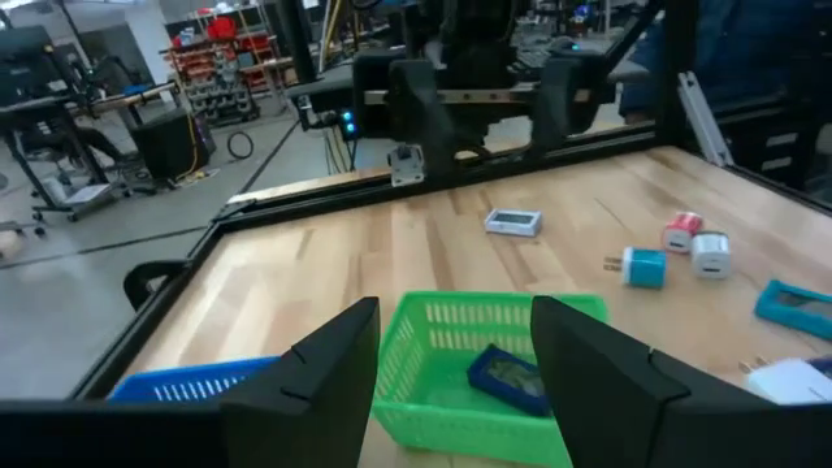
Suppose the blue tray @ (186, 384) gets flicked horizontally so it leaves the picture as soon as possible. Does it go right or left?
left

Would a gripper entering from the right border of the photo reach the blue tray @ (186, 384) sooner than one entering from the left border?
no

